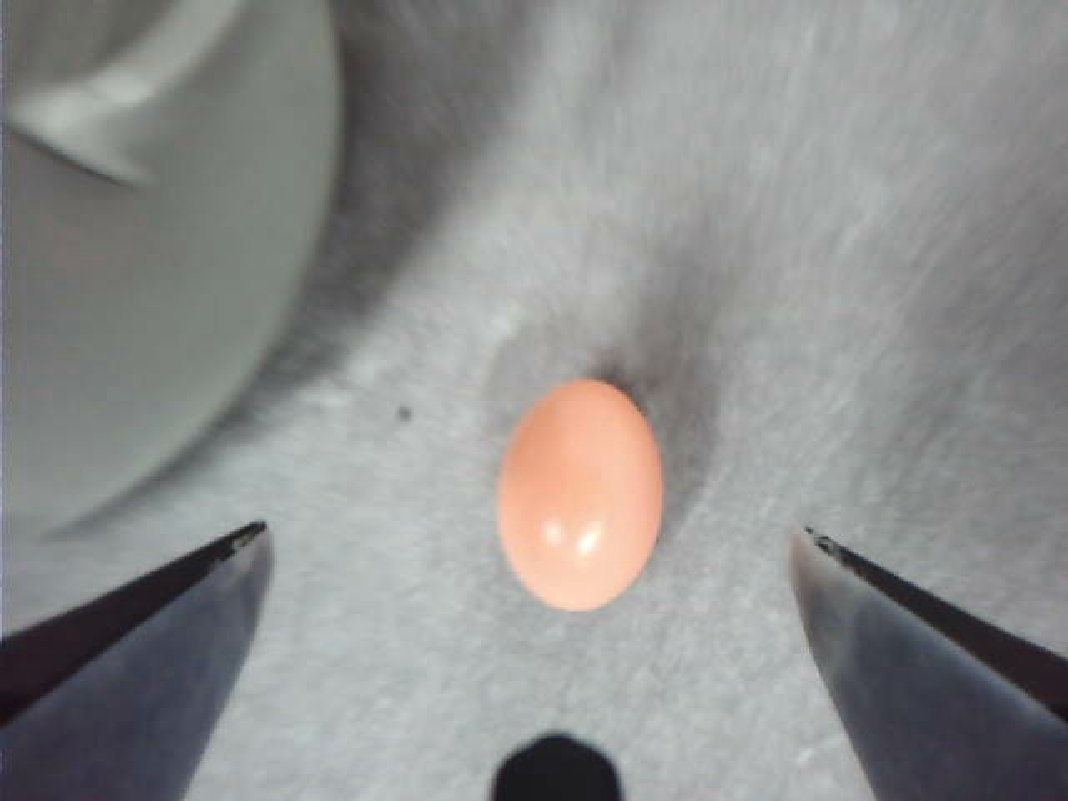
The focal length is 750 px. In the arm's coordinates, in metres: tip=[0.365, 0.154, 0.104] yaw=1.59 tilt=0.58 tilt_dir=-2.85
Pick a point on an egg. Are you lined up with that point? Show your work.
Egg: at (581, 494)
Going straight down, the gripper lands at: (580, 542)
Error right in the picture ≈ 0.000 m
Error up in the picture ≈ 0.011 m
Picture right, in the arm's axes = (cos(yaw), sin(yaw)) = (cos(1.59), sin(1.59)) = (-0.019, 1.000)
Picture up, in the arm's axes = (-sin(yaw), cos(yaw)) = (-1.000, -0.019)
Move = error right · picture right + error up · picture up = 0.000 · (-0.019, 1.000) + 0.011 · (-1.000, -0.019) = (-0.011, 0.000) m
Target = tip + move = (0.365, 0.154) + (-0.011, 0.000) = (0.354, 0.154) m
Distance to move = √((-0.011)² + 0.000²) = 0.011 m
Lined up (within 0.02 m)? 0.011 < 0.02, so yes
